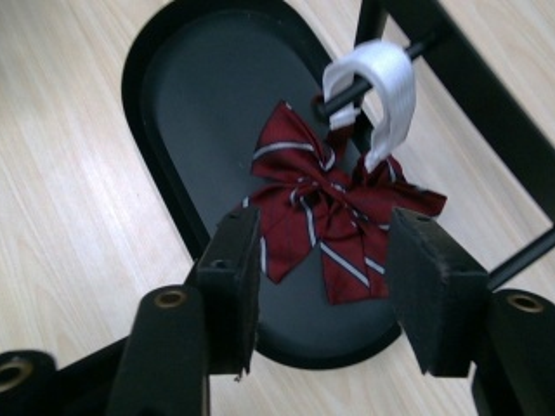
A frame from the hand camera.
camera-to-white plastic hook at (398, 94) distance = 11 cm
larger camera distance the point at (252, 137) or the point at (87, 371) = the point at (252, 137)
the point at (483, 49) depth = 29 cm
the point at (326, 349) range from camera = 27 cm
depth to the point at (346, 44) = 30 cm
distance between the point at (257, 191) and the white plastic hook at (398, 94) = 18 cm
